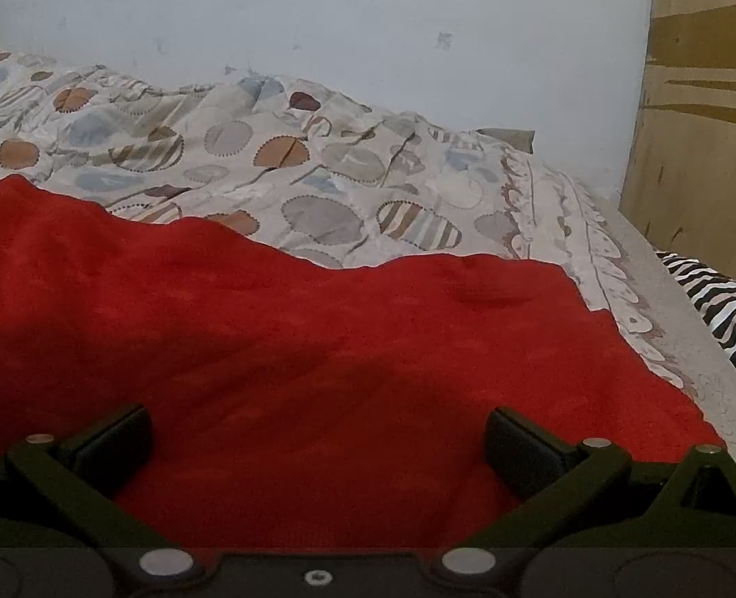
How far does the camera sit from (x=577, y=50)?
50.46 inches

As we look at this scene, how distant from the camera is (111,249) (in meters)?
0.25

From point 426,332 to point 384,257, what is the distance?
0.20 meters

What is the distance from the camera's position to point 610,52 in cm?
126.9

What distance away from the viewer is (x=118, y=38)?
4.394ft

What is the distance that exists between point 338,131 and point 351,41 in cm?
89.7

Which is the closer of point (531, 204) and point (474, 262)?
point (474, 262)

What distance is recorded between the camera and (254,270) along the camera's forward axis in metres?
0.27

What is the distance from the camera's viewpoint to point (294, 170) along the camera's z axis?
49.8cm

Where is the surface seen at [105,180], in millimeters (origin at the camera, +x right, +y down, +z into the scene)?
(-252, -116, 446)

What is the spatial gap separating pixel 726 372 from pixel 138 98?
67.5 centimetres

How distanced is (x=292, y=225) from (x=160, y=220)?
10.5 cm

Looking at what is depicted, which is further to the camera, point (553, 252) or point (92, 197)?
point (553, 252)

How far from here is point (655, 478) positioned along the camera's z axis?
0.267 ft

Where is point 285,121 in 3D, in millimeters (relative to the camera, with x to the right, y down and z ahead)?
(-96, -211, 581)

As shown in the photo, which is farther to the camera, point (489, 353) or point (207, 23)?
point (207, 23)

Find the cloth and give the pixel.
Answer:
(244, 339)

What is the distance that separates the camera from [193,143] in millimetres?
537
